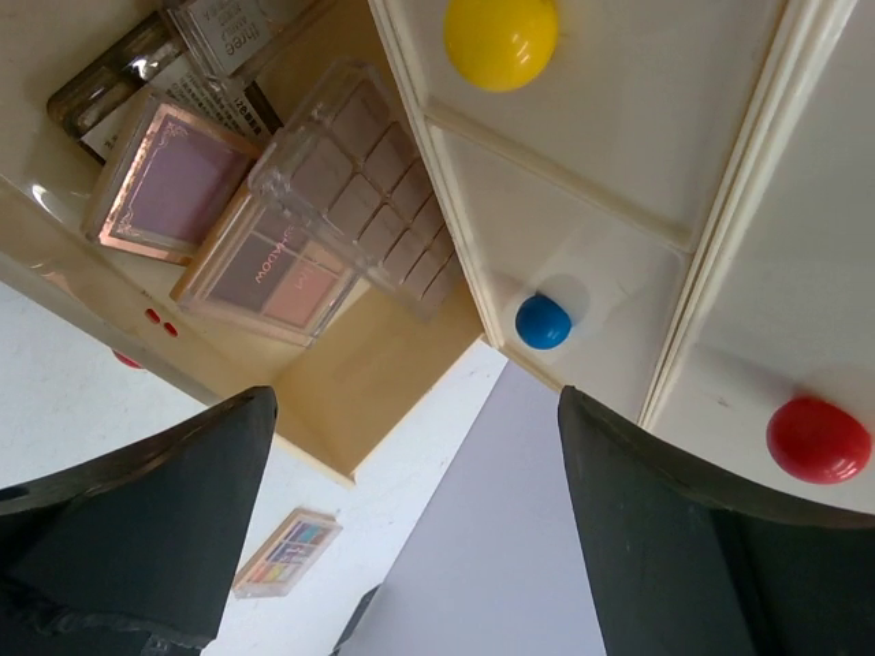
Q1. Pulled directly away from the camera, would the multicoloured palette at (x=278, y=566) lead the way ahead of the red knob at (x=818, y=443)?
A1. yes

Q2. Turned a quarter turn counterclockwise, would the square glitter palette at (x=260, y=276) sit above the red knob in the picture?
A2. no

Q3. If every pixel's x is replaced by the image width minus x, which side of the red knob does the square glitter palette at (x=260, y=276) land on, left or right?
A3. right

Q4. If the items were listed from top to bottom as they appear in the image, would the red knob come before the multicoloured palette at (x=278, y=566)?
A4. yes

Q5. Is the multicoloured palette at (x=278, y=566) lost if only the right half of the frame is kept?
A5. yes

